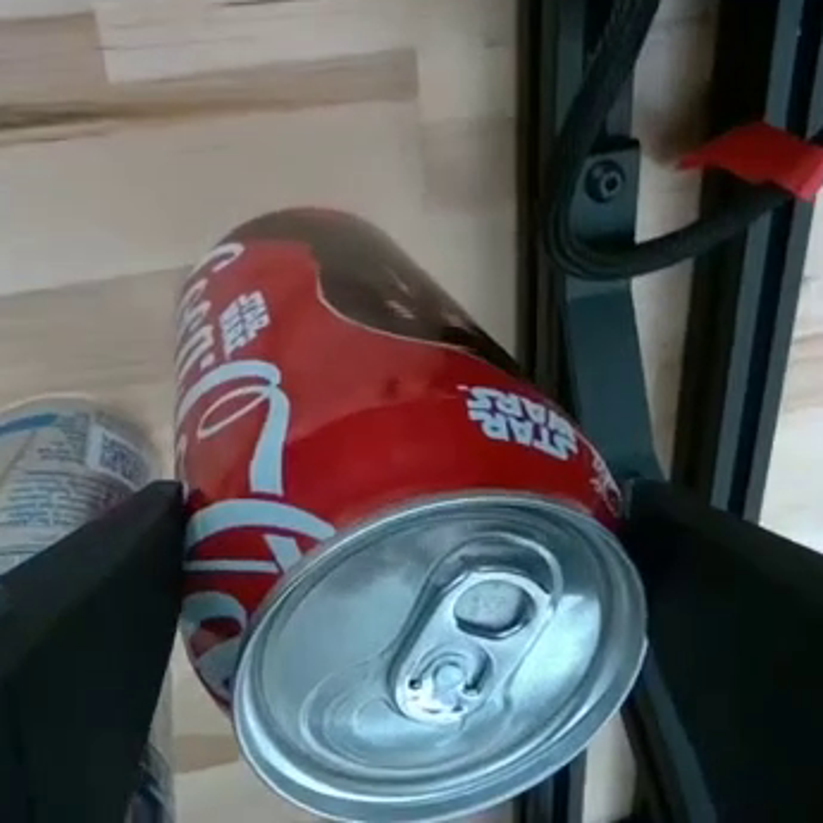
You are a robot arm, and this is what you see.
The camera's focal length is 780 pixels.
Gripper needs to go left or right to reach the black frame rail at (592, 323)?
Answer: Right, I think.
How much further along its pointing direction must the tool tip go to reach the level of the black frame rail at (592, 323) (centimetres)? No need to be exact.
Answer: Estimated 9 centimetres.
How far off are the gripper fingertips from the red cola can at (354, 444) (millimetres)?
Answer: About 25 millimetres from the red cola can at (354, 444).
